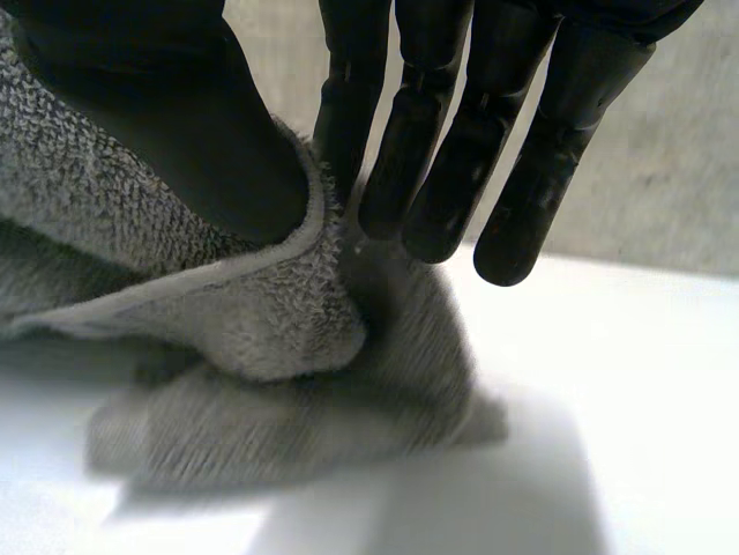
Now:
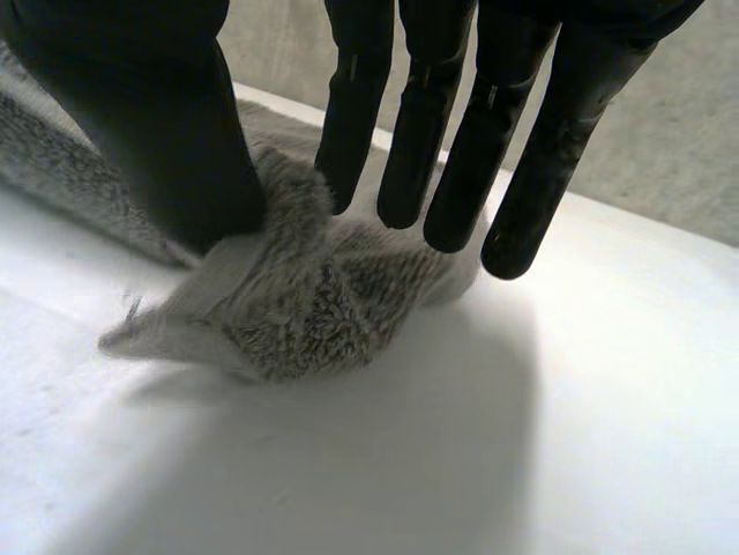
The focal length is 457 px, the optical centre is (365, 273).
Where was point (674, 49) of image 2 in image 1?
[721, 119]
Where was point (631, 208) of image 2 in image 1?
[717, 273]
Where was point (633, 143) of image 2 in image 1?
[702, 211]
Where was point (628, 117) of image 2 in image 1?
[691, 188]
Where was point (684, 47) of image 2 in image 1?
[731, 117]
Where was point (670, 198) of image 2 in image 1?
out of view
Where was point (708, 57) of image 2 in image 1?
out of view
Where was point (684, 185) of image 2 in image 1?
out of view
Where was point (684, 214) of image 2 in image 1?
out of view
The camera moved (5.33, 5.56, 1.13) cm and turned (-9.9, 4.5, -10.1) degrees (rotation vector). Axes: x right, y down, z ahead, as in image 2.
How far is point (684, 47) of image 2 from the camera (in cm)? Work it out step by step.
In image 1: (731, 117)
Lens distortion: small
Corrected for the turn = (731, 117) rotated by (9.9, -4.5, 10.1) degrees = (724, 102)
Shift in y = 102 - 47 = 55 px
Pixels from centre = 102 - 273 = -171 px
Depth = (focal length * move down - pixels from centre * move ahead) / shift = (457 * 5.56 - (-171) * 1.13) / 55 = (2540.92 - (-193.23)) / 55 = 2734.15 / 55 = 49.7 cm
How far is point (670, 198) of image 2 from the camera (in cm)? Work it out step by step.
In image 1: out of view, so can't triangulate
Estimated depth ≈ 54.9 cm
